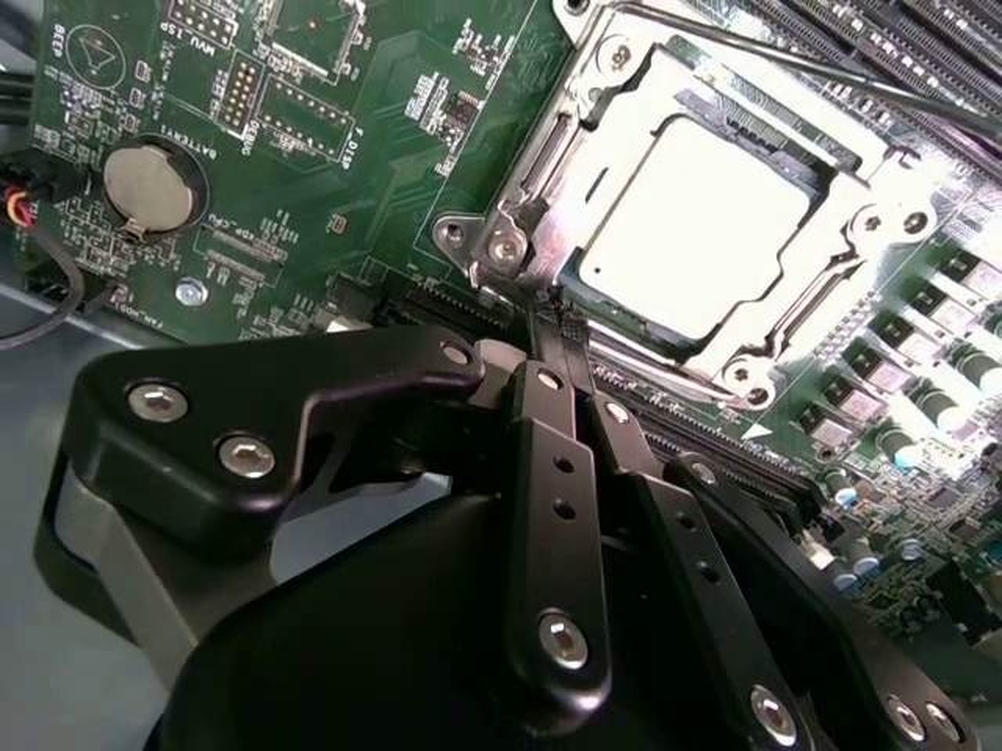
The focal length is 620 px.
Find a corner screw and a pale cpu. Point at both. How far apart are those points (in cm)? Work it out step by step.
Corner screw: at (504, 246), depth ≈ 14.5 cm
Pale cpu: at (695, 213), depth ≈ 13.8 cm
Difference across the image ≈ 4.3 cm
Depth difference = 14.5 - 13.8 = 0.7 cm
Straight-line distance = √(difference across the image² + depth difference²) = √(4.3² + 0.7²) = 4.4 cm
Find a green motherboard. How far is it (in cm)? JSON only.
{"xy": [312, 174], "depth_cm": 14.4}
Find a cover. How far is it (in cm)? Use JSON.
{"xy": [877, 204], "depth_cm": 13.8}
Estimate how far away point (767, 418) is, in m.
0.175
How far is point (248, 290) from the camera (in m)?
0.159
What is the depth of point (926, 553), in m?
0.201
